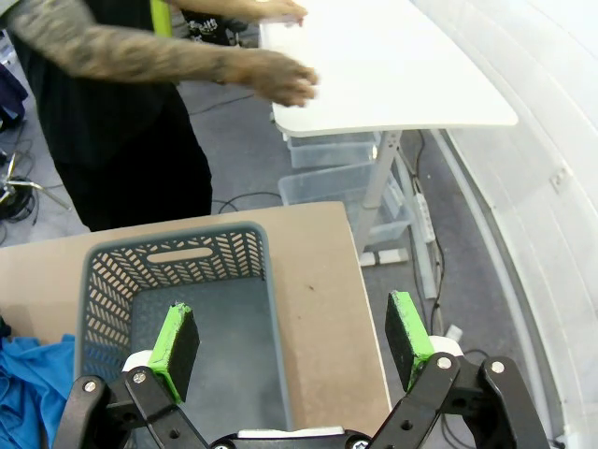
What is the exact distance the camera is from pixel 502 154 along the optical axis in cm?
137.9

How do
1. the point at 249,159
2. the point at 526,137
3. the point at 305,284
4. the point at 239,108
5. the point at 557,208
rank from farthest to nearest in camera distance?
the point at 239,108, the point at 249,159, the point at 526,137, the point at 557,208, the point at 305,284

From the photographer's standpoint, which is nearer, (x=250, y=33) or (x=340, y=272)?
(x=340, y=272)

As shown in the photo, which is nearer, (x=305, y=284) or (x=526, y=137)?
(x=305, y=284)

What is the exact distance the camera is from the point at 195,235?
374 millimetres

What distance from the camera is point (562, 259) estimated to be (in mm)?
1066

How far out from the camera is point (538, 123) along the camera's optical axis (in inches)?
42.72

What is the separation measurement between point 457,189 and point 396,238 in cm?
49.8

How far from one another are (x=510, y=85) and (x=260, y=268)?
55.99 inches

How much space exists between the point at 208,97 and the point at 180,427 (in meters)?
2.294

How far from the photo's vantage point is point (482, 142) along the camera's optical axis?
4.994 ft

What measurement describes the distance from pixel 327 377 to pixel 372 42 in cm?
85.1

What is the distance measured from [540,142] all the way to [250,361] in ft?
4.450

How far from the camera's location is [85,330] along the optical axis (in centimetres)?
31.5

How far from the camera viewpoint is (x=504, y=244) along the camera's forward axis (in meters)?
1.463

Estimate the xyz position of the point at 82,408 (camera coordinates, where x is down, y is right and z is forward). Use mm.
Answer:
(47, -58, 69)

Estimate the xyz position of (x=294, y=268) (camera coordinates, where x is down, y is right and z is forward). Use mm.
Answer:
(50, -6, 479)

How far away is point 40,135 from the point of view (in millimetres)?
1990

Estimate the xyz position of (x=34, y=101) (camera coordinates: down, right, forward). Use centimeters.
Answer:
(-118.8, -238.9, 222.0)

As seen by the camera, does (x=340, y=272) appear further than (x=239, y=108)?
No

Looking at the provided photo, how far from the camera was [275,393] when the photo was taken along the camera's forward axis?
392 mm

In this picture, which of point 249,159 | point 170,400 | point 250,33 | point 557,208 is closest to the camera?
point 170,400

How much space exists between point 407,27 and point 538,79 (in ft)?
2.044
